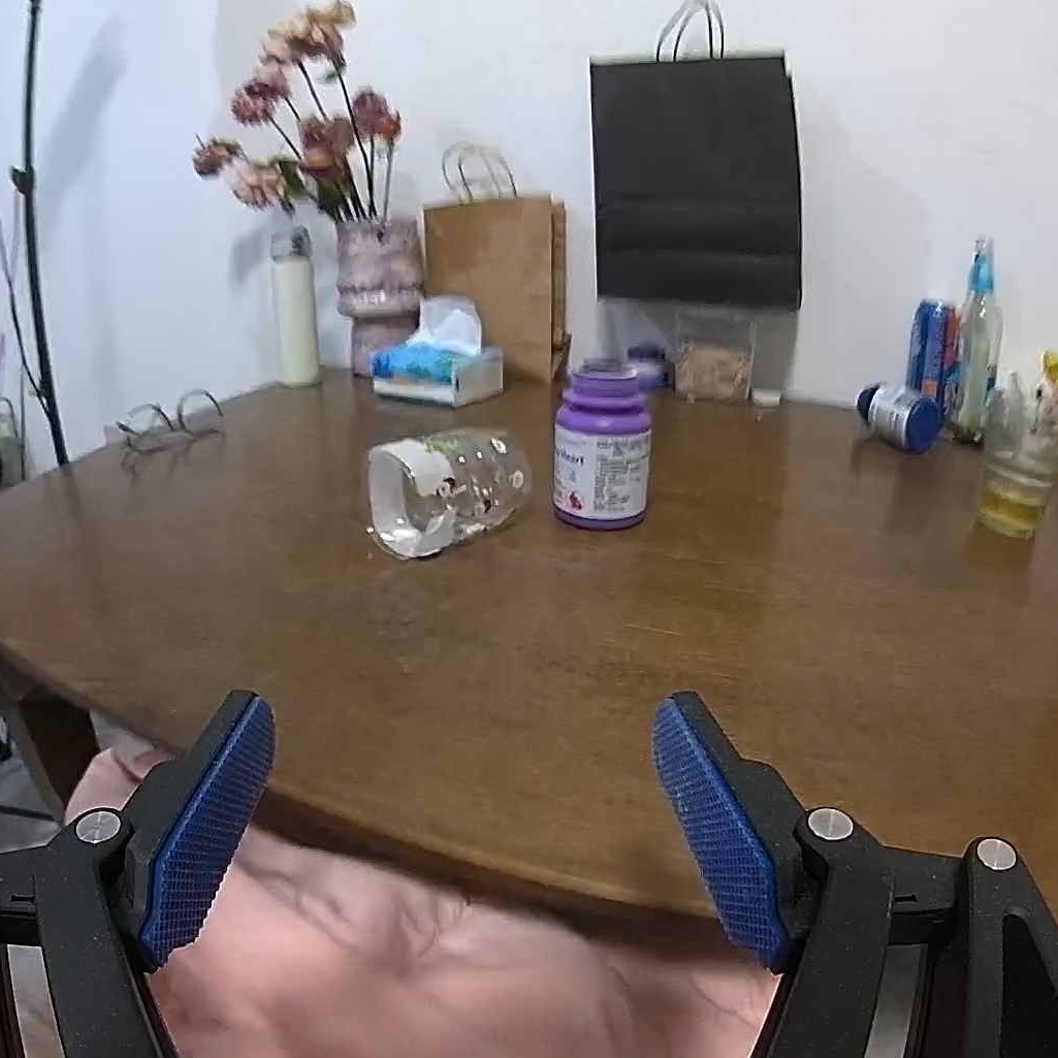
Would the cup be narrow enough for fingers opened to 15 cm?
yes
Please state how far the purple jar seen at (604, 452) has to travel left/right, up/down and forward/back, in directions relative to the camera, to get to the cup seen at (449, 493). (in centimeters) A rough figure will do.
10 cm left; 3 cm down; 2 cm back
